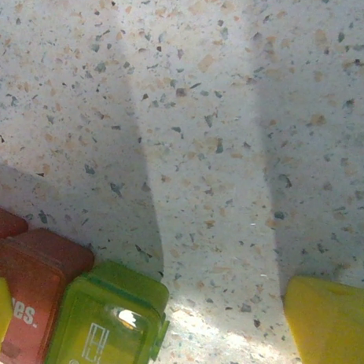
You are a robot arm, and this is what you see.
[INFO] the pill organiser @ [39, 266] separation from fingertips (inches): 1.3
